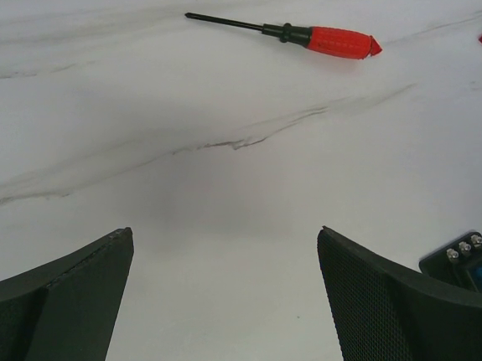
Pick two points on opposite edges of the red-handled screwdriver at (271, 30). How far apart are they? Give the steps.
Physical size ≈ 18.5 cm
Edge pixels: (187, 17), (381, 49)
Size in pixels = sqrt((381 - 187)^2 + (49 - 17)^2) = 197 px
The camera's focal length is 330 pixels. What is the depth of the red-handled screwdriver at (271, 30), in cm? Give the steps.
Distance = focal length * physical size / size in pixels = 330 * 18.5 / 197 = 31.0 cm
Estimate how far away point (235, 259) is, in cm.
24.6
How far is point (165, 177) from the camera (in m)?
0.25
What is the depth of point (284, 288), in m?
0.25
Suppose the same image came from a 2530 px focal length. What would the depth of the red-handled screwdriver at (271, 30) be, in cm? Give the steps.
Distance = focal length * physical size / size in pixels = 2530 * 18.5 / 197 = 237.6 cm
